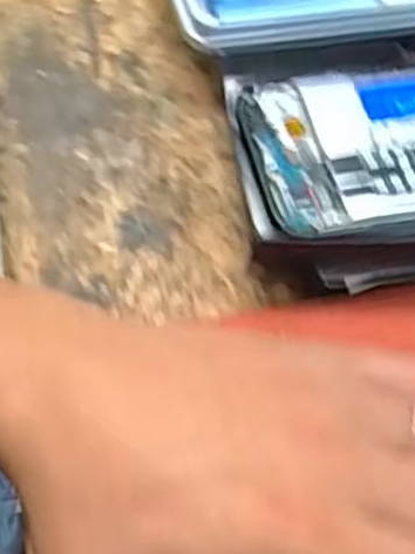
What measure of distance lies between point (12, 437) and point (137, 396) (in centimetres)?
3.6

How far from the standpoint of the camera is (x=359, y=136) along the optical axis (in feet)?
1.061

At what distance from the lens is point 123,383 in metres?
0.251

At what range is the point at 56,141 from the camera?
0.359 m

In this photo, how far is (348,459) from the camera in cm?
24.0

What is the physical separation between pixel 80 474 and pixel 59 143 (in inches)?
6.48

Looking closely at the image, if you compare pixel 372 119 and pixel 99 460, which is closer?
pixel 99 460

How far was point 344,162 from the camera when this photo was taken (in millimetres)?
317

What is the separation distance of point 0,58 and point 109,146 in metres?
0.071

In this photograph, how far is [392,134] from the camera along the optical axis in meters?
0.326

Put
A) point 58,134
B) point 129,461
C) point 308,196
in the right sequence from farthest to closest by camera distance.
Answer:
point 58,134, point 308,196, point 129,461

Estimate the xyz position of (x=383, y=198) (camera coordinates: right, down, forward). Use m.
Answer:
(0.065, -0.029, 0.313)

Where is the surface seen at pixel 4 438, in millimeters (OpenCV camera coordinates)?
(-56, 44, 243)

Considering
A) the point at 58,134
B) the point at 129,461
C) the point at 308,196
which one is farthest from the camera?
the point at 58,134

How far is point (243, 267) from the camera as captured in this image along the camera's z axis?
13.24 inches

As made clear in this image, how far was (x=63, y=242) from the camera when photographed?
13.20 inches

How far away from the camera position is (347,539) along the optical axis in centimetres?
22.4

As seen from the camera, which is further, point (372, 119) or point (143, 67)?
point (143, 67)

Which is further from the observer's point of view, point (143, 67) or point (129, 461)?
point (143, 67)

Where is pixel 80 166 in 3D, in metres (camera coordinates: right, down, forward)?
(-0.052, -0.045, 0.355)

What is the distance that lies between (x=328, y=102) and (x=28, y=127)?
0.411 feet

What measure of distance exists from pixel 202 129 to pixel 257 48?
42mm

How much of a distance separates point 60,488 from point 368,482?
0.083 m
